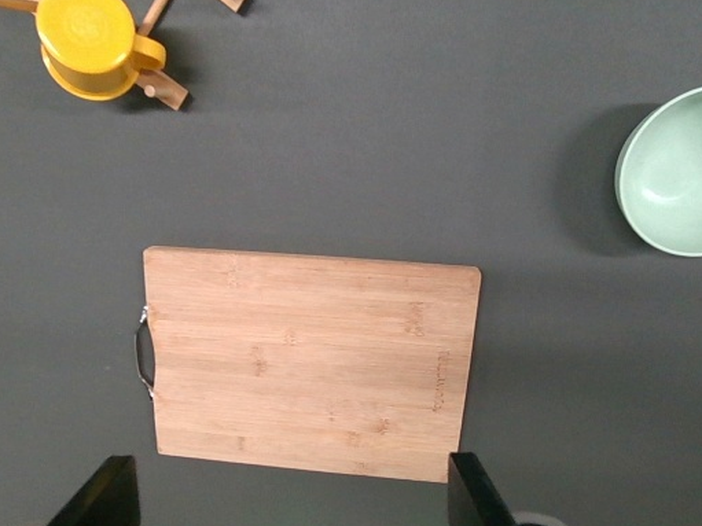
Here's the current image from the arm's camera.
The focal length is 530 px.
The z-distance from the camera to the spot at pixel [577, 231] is 50.5 cm.
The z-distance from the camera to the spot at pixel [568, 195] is 49.8 cm.
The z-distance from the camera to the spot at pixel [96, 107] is 50.2 cm.
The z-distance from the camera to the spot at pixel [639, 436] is 55.2 cm.
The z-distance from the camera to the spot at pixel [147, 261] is 52.6 cm.
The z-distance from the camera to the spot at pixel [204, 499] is 60.5 cm.
